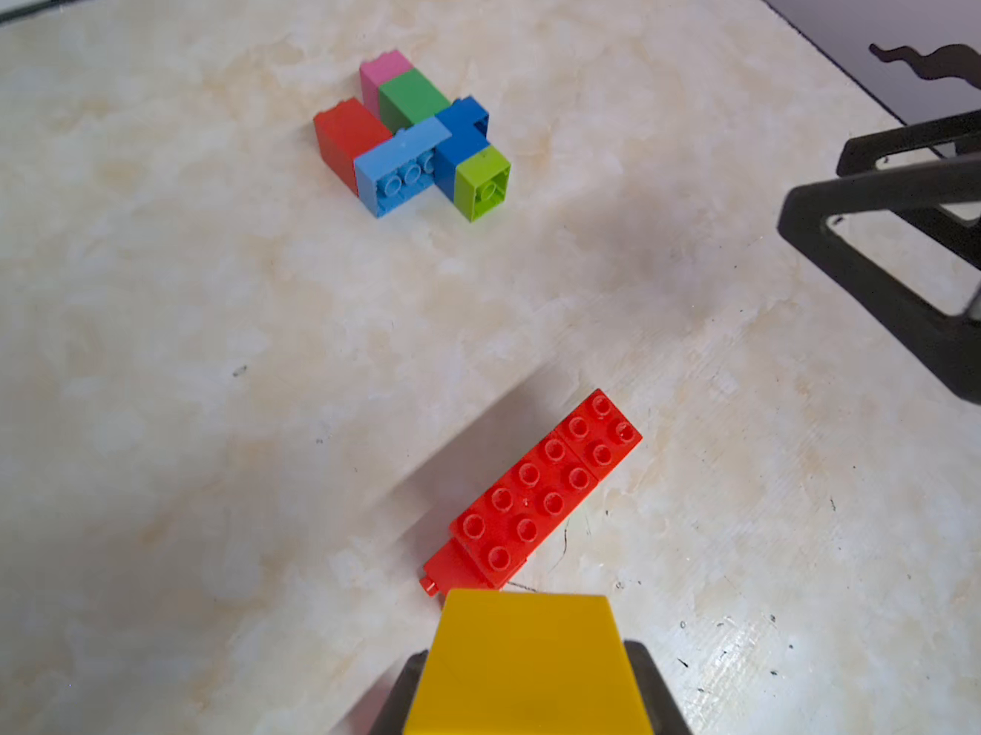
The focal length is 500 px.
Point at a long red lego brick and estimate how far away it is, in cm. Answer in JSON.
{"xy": [522, 508], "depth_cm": 21.9}
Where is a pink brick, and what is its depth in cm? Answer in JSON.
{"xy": [389, 67], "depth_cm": 33.3}
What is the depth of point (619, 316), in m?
0.333
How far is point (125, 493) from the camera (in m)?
0.246
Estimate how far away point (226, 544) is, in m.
0.246
